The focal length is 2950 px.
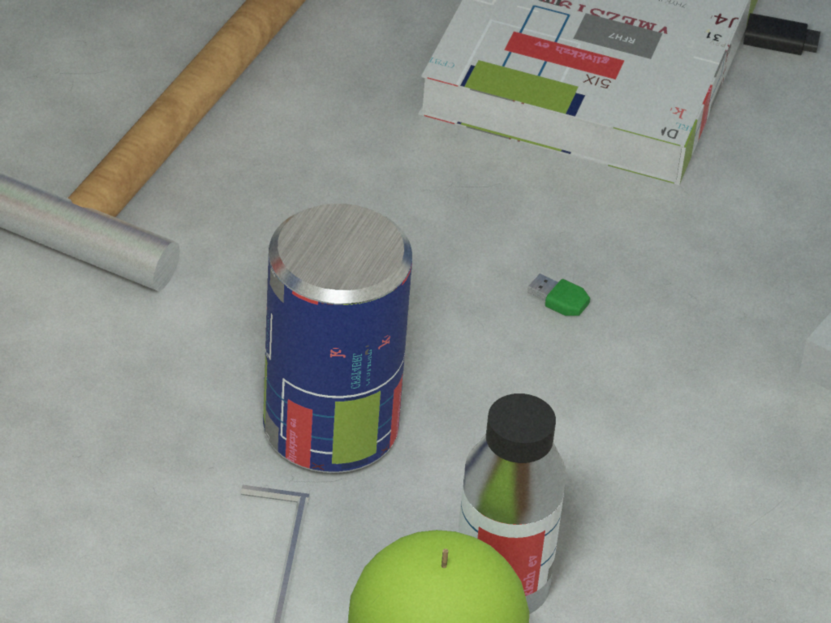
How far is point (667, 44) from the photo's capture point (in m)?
1.617

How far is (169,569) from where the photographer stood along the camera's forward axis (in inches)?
53.83

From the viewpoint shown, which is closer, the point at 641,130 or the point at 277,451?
the point at 277,451

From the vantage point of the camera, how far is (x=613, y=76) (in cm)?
159.5

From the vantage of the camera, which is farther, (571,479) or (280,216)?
(280,216)

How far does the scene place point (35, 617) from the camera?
4.403 ft

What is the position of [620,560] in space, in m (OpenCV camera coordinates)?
(0.096, 0.117, 1.387)

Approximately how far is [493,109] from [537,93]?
1.02 inches

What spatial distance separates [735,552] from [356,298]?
0.223 meters

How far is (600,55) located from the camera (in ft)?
5.272

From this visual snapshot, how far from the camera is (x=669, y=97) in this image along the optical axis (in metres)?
1.585

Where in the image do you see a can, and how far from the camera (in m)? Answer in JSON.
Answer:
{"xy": [335, 337], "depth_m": 1.345}

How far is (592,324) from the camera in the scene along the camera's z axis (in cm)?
149.8

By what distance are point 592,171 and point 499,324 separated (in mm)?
130

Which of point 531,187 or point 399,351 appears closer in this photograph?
point 399,351

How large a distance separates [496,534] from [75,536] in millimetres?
204

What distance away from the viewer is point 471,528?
52.24 inches

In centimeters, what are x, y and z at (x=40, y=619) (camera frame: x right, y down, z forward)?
(-17.1, 14.0, 134.2)

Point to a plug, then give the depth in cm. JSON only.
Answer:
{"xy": [780, 35], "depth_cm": 165.6}
